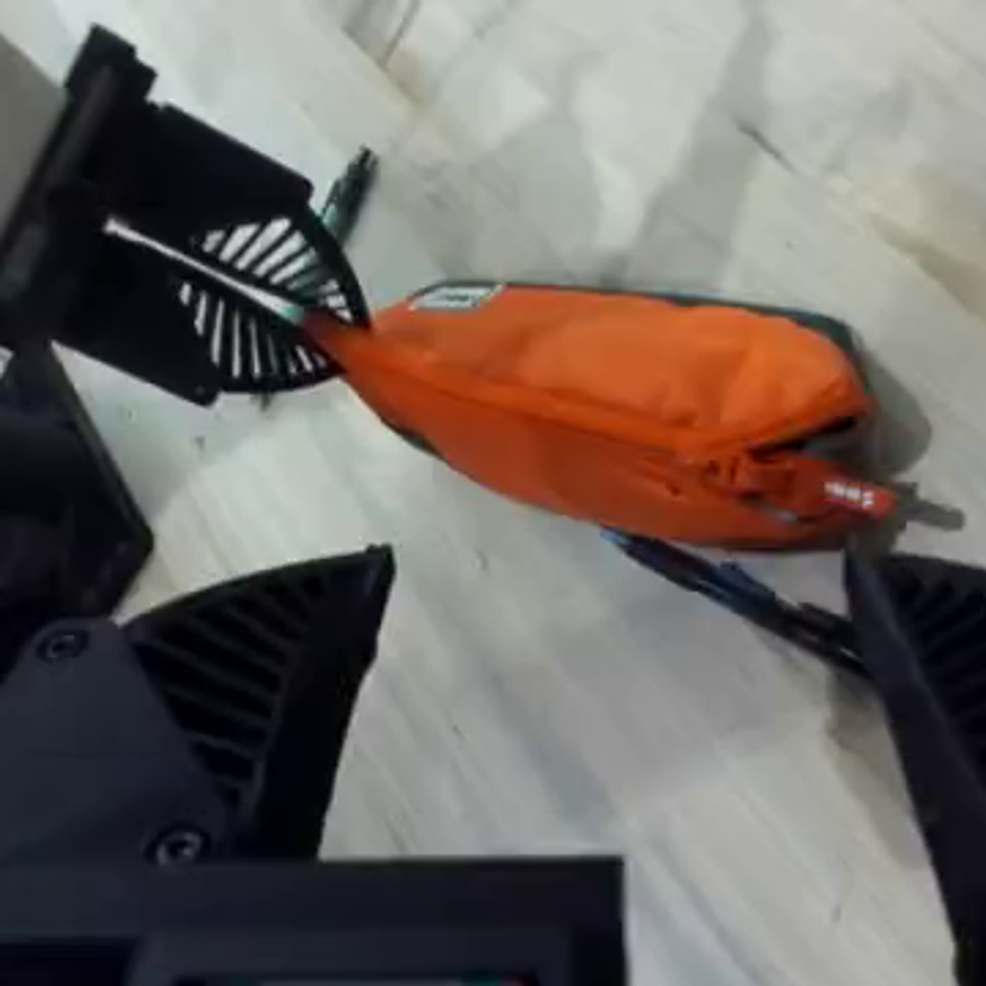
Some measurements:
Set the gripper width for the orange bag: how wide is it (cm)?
It's about 7.8 centimetres across.
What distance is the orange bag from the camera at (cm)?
Somewhere near 31.2 centimetres.
